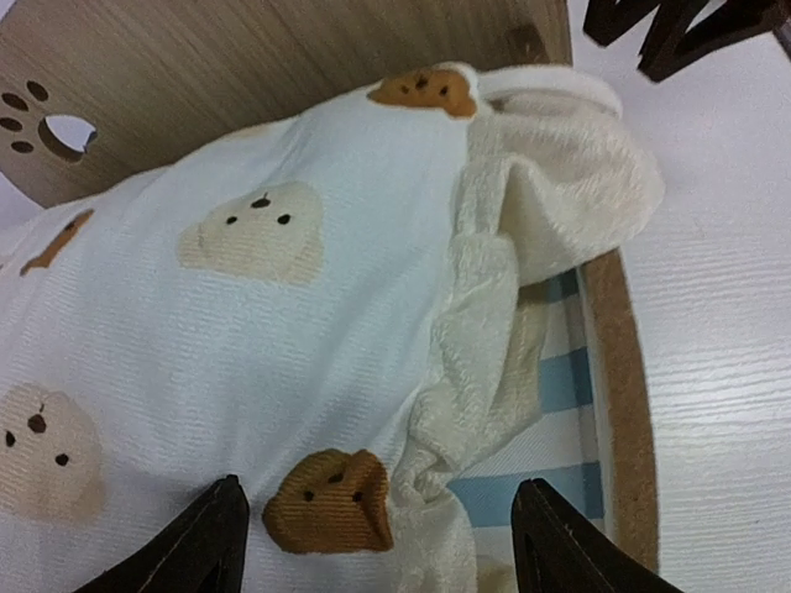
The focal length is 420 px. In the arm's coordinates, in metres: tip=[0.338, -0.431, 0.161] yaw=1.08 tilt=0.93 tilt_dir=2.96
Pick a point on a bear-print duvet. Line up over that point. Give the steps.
Bear-print duvet: pixel (246, 309)
Spot straight below the gripper: (382, 507)
Gap right in the picture ≈ -0.029 m
Gap up in the picture ≈ 0.048 m
Picture right, in the arm's axes = (cos(yaw), sin(yaw)) = (cos(1.08), sin(1.08)) = (0.471, 0.882)
Picture up, in the arm's axes = (-sin(yaw), cos(yaw)) = (-0.882, 0.471)
Move = gap right * picture right + gap up * picture up = -0.029 * (0.471, 0.882) + 0.048 * (-0.882, 0.471) = (-0.056, -0.003) m
New position = tip + move = (0.338, -0.431) + (-0.056, -0.003) = (0.282, -0.434) m
Length of the move = sqrt((-0.056)^2 + (-0.003)^2) = 0.056 m
Already lined up (within 0.02 m)? 0.056 >= 0.02, so no
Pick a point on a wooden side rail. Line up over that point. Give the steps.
Wooden side rail: pixel (619, 409)
Spot straight below the gripper: (382, 507)
Gap right in the picture ≈ 0.061 m
Gap up in the picture ≈ 0.021 m
Picture right, in the arm's axes = (cos(yaw), sin(yaw)) = (cos(1.08), sin(1.08)) = (0.471, 0.882)
Picture up, in the arm's axes = (-sin(yaw), cos(yaw)) = (-0.882, 0.471)
Move = gap right * picture right + gap up * picture up = 0.061 * (0.471, 0.882) + 0.021 * (-0.882, 0.471) = (0.010, 0.064) m
New position = tip + move = (0.338, -0.431) + (0.010, 0.064) = (0.348, -0.367) m
Length of the move = sqrt(0.010^2 + 0.064^2) = 0.065 m
Already lined up (within 0.02 m)? 0.065 >= 0.02, so no
